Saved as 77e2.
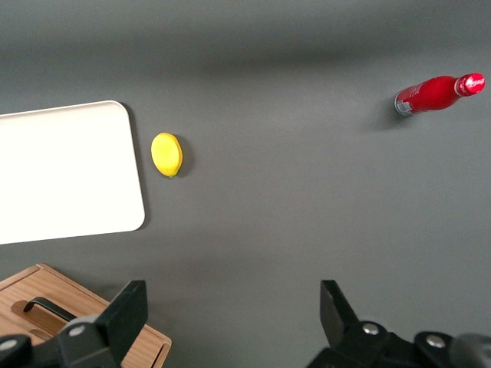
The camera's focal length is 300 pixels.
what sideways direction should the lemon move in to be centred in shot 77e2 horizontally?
Right

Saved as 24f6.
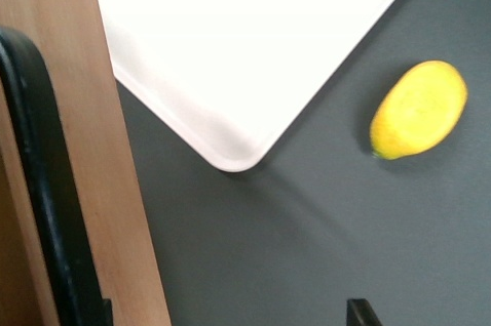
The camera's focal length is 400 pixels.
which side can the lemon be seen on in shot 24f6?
Right

